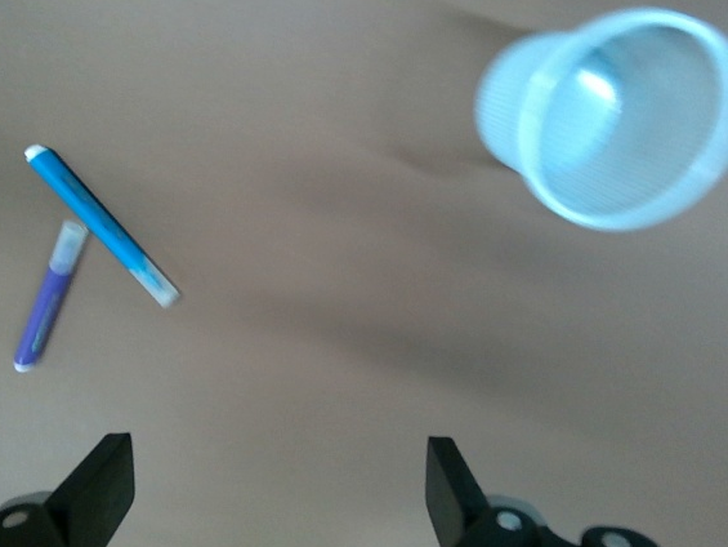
### From the fingertips, how would one move along the gripper's axes to arrive at the blue marker at pixel (45, 161)? [inches] Tell me briefly.
Roughly 6.3 inches left, 4.2 inches up and 6.5 inches forward.

### Is the pale blue cup on the left or right of the gripper as seen in the photo? Tell me briefly.
Easy: right.

### Tool tip moves 2.7 inches along its heading. Still short of the pale blue cup afterwards?
Yep.

